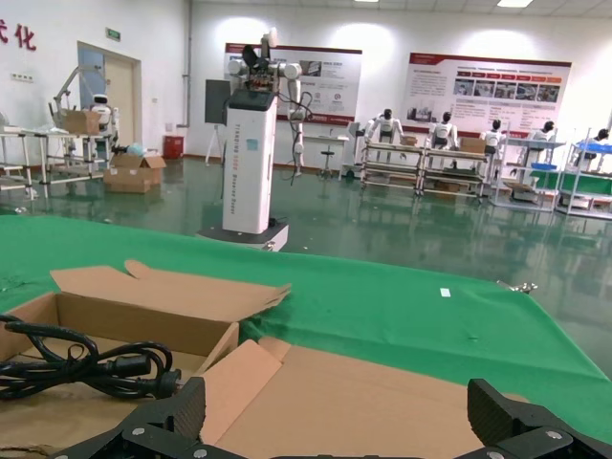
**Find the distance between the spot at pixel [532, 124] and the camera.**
Approximately 6.10 metres.

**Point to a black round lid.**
I can't find the black round lid in this picture.

